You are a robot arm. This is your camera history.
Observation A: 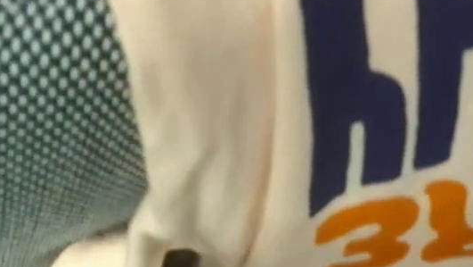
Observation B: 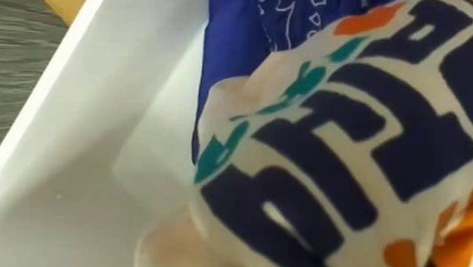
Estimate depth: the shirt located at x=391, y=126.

0.143 m.

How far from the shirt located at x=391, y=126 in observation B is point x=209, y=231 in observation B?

0.046 m.

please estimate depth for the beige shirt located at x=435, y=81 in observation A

0.118 m.

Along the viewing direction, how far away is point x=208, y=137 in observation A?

0.118 m.

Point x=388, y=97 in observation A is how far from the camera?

0.117 m.

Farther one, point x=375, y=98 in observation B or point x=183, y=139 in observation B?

Point x=183, y=139 in observation B.

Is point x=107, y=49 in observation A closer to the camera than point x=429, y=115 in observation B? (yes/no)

Yes.

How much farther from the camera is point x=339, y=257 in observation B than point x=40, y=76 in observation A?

0.022 m.

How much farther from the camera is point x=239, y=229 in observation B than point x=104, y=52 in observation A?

0.027 m.

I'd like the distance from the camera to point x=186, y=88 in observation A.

0.109 m.

